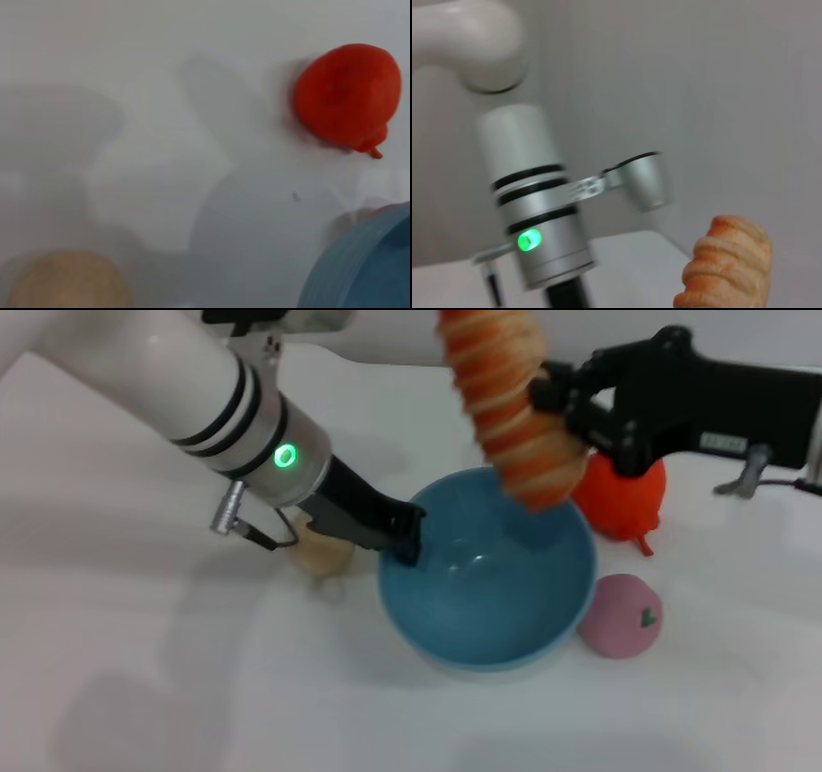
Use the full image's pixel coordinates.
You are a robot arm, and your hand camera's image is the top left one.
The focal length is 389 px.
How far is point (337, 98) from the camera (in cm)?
29.5
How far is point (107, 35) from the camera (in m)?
0.28
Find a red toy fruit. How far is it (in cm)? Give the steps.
Pixel: (347, 95)
Edges: (297, 79), (396, 108)
Apparent size = √((396 - 297)² + (108 - 79)²) = 103 px
True size ≈ 7.7 cm
Depth = focal length · true size / apparent size = 389 · 7.7 / 103 = 29.1 cm
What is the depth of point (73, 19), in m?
0.27
